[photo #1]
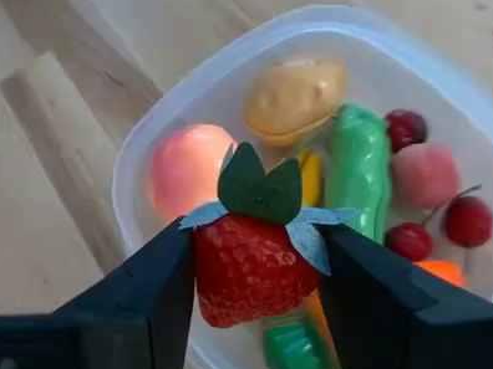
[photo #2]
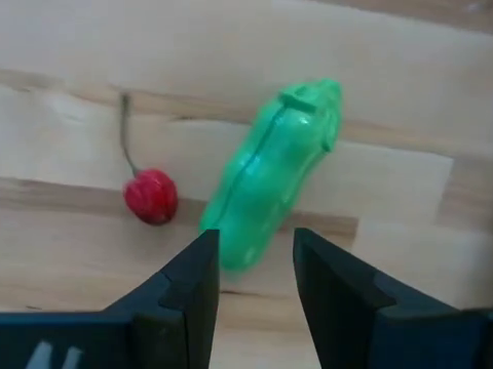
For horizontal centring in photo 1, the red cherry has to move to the left.
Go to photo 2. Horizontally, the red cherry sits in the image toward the left.
